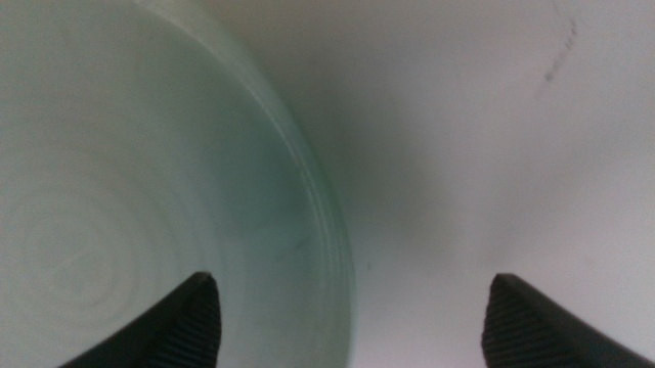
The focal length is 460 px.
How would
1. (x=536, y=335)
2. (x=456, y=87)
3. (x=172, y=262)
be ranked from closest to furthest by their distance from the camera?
(x=536, y=335)
(x=456, y=87)
(x=172, y=262)

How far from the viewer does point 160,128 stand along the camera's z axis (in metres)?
0.135

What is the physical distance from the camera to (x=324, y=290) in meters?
0.136

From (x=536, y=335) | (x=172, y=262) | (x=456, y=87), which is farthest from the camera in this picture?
(x=172, y=262)

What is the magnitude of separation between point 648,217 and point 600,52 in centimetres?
4.4

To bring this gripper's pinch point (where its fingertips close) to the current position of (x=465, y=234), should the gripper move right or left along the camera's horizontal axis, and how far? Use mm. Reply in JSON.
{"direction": "right", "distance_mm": 33}

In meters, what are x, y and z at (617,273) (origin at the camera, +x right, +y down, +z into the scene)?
(0.079, 0.023, 0.123)

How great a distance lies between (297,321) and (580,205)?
8.6 centimetres

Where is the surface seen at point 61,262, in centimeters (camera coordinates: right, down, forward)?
(-8.4, 2.5, 15.0)

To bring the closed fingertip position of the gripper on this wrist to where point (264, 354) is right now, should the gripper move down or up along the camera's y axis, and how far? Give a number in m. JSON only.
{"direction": "down", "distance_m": 0.020}

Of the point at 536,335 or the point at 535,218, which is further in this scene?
the point at 535,218

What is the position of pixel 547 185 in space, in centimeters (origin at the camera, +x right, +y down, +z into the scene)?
(6.0, 0.0, 12.3)

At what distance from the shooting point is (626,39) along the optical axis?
113 millimetres

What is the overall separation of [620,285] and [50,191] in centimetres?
16.7

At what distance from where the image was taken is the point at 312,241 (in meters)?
0.133

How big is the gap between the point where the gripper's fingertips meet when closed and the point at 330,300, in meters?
0.018

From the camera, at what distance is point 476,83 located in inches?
4.75

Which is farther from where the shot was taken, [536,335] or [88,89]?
[88,89]

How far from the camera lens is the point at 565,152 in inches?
4.74

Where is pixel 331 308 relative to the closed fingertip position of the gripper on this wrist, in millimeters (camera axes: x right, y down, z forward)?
(-4, 4, 19)

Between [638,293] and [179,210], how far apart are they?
12.9cm

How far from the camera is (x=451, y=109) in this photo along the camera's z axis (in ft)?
0.402

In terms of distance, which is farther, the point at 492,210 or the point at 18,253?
the point at 18,253

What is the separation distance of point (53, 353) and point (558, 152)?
17.1 cm

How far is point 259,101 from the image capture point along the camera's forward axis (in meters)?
0.128

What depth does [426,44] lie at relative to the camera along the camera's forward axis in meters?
0.121

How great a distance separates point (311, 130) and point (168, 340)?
66 mm
